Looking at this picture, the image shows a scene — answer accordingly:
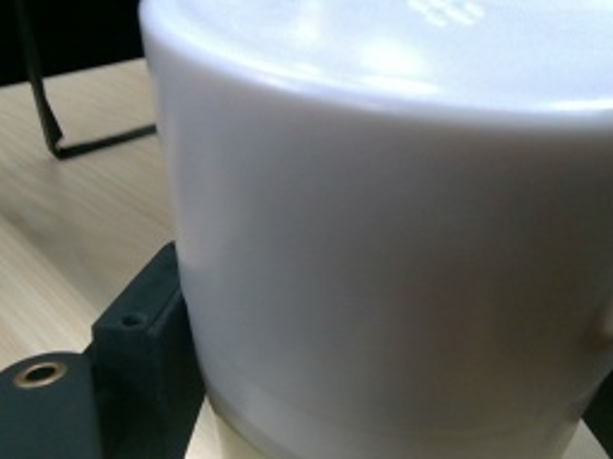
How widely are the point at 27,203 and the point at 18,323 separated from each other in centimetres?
11.0

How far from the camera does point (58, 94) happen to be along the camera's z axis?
0.481m

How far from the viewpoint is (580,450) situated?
0.679ft

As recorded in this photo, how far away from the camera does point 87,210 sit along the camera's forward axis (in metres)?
0.332

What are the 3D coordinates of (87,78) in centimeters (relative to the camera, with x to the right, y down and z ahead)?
(-21.3, -14.8, 51.9)

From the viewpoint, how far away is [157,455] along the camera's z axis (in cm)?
7.5

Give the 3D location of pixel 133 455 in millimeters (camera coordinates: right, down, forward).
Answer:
(-24, 32, 75)

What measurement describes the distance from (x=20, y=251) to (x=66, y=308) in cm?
6.0

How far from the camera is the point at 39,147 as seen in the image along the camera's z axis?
39.8 cm

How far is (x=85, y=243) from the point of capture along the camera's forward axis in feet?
1.000

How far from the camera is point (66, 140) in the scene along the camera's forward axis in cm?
40.9

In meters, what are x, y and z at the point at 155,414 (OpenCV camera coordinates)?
(-0.021, 0.026, 0.073)

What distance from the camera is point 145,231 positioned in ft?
1.037

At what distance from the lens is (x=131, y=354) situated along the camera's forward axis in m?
0.072

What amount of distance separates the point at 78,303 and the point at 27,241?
0.219 ft
